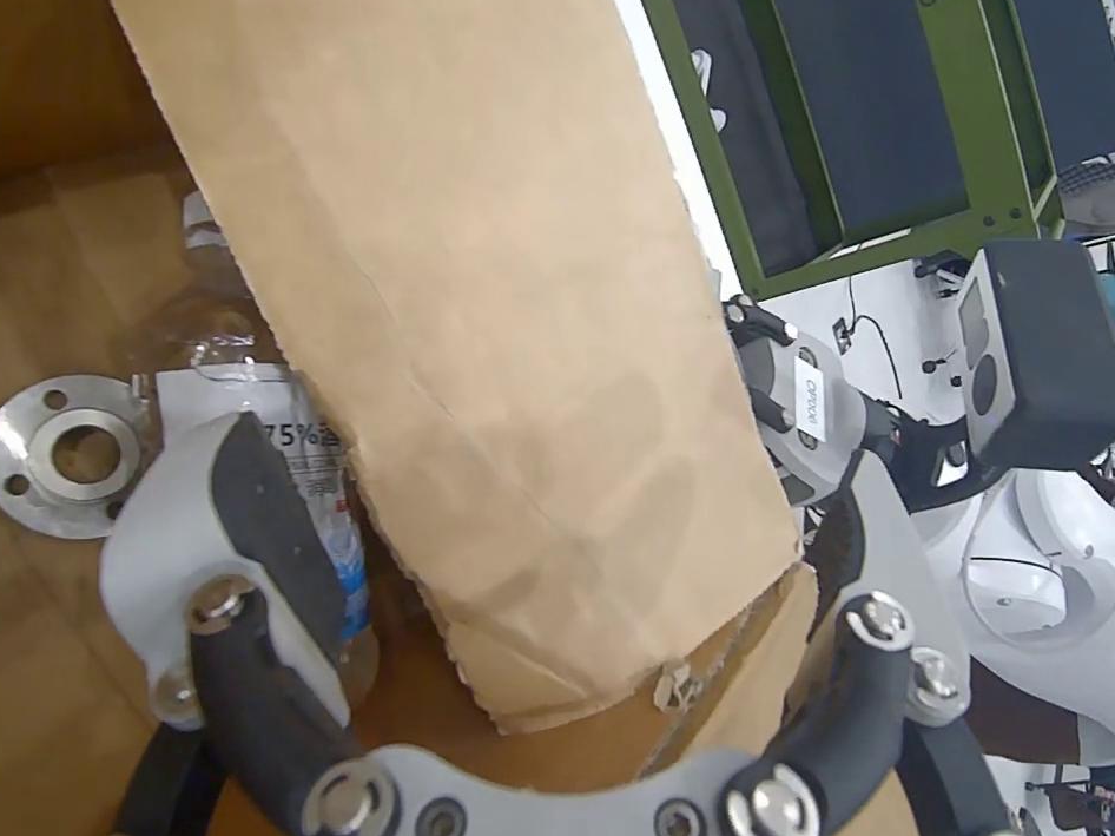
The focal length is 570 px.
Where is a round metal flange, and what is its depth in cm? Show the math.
Pixel: (45, 499)
Edges: (56, 536), (67, 376)
Size in the image = sqrt((67 - 56)^2 + (536 - 376)^2) = 160 px
Actual size ≈ 5.5 cm
Depth = focal length * actual size / size in the image = 570 * 5.5 / 160 = 19.6 cm
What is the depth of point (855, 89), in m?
1.04
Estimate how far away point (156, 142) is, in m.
0.21
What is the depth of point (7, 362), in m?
0.18
